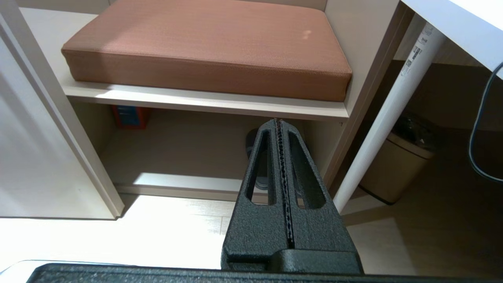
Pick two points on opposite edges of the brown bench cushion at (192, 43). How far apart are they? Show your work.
Real size: about 66.7 cm
Opposite edges: (76, 34), (343, 55)
Apparent size = sqrt((343 - 76)^2 + (55 - 34)^2) = 268 px
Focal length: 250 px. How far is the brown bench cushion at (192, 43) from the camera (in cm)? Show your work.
Depth = focal length * real size / apparent size = 250 * 66.7 / 268 = 62.2 cm
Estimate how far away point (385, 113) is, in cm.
52.2
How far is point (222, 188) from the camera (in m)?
0.877
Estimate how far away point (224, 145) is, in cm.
100.2
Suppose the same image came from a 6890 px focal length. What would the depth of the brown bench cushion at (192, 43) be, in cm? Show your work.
Depth = focal length * real size / apparent size = 6890 * 66.7 / 268 = 1714.8 cm
